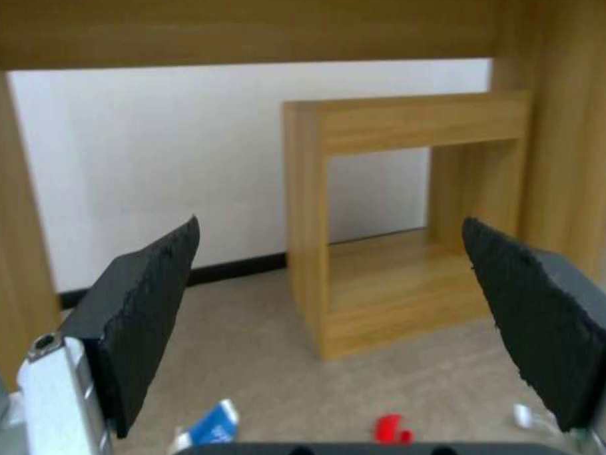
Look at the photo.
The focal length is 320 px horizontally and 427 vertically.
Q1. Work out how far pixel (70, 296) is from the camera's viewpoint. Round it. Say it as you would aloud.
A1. One hundred nine centimetres.

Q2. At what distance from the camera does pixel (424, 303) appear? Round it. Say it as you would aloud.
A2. Eighty-five centimetres.

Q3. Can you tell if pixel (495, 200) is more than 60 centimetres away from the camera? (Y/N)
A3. Y.

